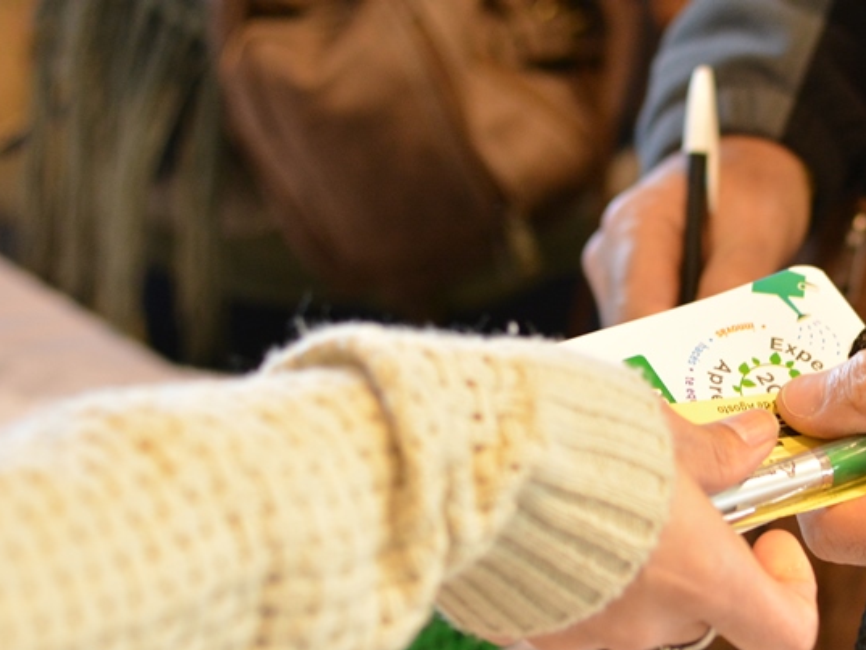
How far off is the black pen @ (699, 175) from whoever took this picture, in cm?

That's 84.4 cm.

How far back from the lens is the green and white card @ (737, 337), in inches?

28.7 in or so.

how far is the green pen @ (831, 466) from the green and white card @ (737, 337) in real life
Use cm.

Looks like 7.5 cm.

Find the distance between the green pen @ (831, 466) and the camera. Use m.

Estimated at 0.683 m.

